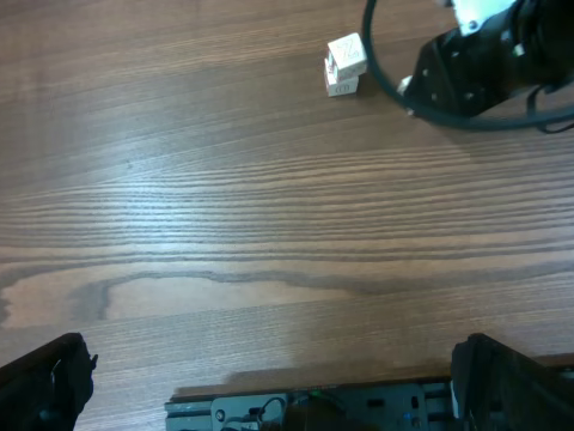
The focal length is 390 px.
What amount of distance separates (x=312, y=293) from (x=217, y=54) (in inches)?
11.34

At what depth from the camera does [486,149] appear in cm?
40.1

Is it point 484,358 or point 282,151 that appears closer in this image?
point 484,358

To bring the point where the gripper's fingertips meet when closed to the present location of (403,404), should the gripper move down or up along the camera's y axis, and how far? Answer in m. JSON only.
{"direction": "down", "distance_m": 0.135}

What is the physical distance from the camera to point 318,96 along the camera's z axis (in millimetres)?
424

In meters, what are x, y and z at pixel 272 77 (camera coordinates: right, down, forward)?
(-0.017, -0.154, 0.432)

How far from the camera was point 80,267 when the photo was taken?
424 mm

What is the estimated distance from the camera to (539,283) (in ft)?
1.247

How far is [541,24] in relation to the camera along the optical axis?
23.1cm

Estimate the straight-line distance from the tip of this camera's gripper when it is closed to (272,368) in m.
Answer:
0.323

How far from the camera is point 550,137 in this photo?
0.397 m

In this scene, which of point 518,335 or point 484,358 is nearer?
point 484,358

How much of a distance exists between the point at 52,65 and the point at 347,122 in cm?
36.1

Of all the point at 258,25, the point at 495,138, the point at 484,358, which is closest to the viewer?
the point at 484,358

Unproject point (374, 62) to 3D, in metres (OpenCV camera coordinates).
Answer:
(0.095, -0.165, 0.421)

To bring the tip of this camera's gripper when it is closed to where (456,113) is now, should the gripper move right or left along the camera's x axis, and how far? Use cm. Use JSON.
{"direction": "right", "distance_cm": 13.4}

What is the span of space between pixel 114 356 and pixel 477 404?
408 mm

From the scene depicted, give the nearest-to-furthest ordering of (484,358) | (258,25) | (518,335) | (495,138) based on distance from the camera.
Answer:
(484,358) → (518,335) → (495,138) → (258,25)

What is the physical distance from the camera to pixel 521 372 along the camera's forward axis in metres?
0.074

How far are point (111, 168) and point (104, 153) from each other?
2.0cm

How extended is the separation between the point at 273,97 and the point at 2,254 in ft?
1.170

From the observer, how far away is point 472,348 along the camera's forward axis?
9.2 centimetres

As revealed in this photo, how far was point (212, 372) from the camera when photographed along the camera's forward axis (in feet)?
1.307

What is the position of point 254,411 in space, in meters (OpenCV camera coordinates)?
(-0.031, 0.185, 0.365)

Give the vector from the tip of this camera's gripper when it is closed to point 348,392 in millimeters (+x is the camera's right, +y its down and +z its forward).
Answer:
(58, 126, 256)

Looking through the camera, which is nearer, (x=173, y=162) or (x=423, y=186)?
(x=423, y=186)

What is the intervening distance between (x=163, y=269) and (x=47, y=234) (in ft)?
0.476
